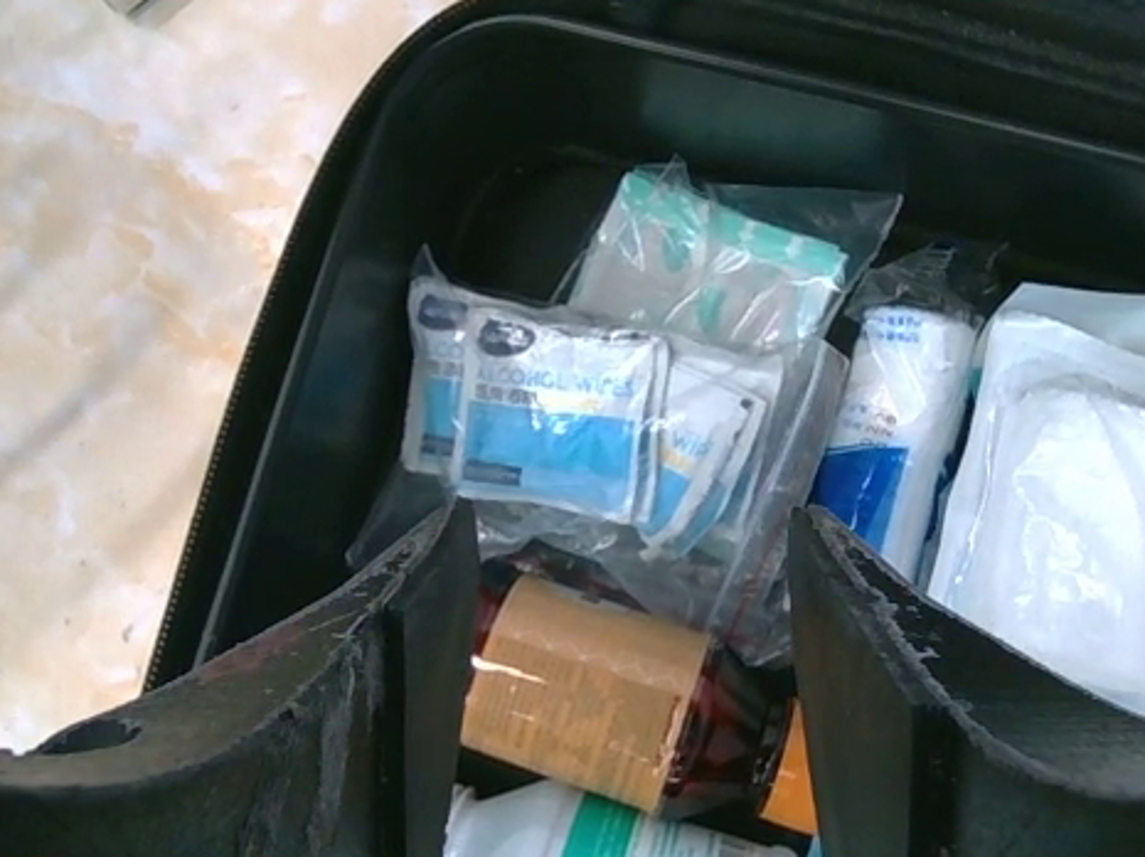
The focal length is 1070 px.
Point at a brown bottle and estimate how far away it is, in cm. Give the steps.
Position in the image: (619, 708)
Endpoints: (618, 799), (678, 626)
Size in the image = sqrt((678 - 618)^2 + (799 - 626)^2) = 183 px
Actual size: about 4.1 cm
Depth = focal length * actual size / size in the image = 1070 * 4.1 / 183 = 24.0 cm
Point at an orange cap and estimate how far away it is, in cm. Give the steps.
Position in the image: (786, 808)
Endpoints: (789, 727), (789, 828)
Size in the image = 828 - 727 = 101 px
Actual size: about 2.3 cm
Depth = focal length * actual size / size in the image = 1070 * 2.3 / 101 = 24.4 cm
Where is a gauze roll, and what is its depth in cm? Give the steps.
Position in the image: (909, 370)
Endpoints: (838, 423), (948, 451)
Size in the image = sqrt((948 - 838)^2 + (451 - 423)^2) = 114 px
Actual size: about 2.7 cm
Depth = focal length * actual size / size in the image = 1070 * 2.7 / 114 = 25.3 cm
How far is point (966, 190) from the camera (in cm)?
25.5
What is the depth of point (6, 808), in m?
0.042
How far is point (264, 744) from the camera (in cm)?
7.0
